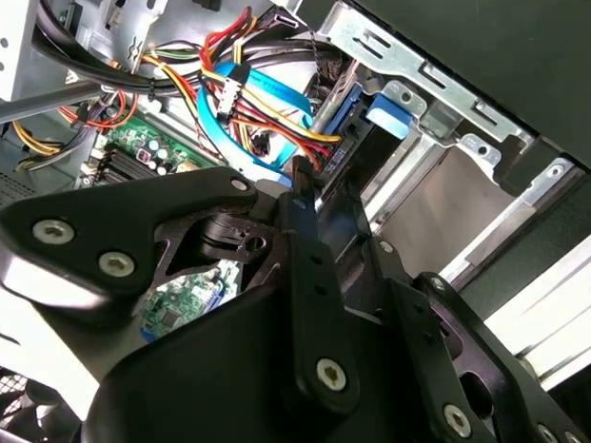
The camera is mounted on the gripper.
[INFO] measured depth of the surface at (201, 263): 0.106 m
[INFO] lens-to-surface at (55, 26) distance: 0.184 m
[INFO] depth of the surface at (336, 190): 0.158 m
[INFO] camera-to-surface at (384, 96) distance: 0.140 m
[INFO] distance from camera to the surface at (62, 226): 0.069 m
